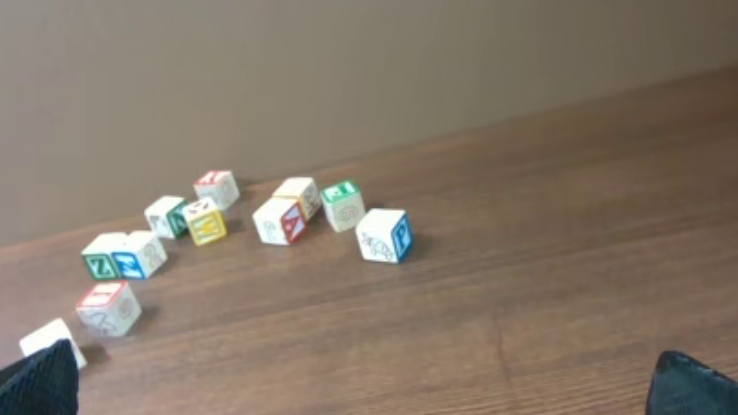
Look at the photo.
### Is the 8.8 centimetres opening of the gripper wide enough for the plain engraved cube at (382,227)?
yes

### What displacement of the plain engraved cube at (382,227), in camera-frame left/right, up/down and forward/back, would make it coincide with the pale cube at (342,198)? Answer in centimetres. A rough figure will do. Positive means right and down and forward.
(-3, -2, 6)

